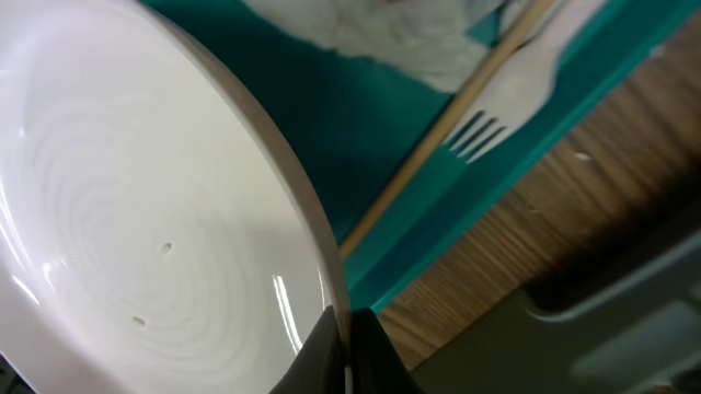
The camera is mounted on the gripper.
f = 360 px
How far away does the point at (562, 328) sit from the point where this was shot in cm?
16.5 cm

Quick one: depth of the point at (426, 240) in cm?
18.4 cm

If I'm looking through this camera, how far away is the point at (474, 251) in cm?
19.5 cm

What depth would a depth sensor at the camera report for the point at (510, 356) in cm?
18.3 cm

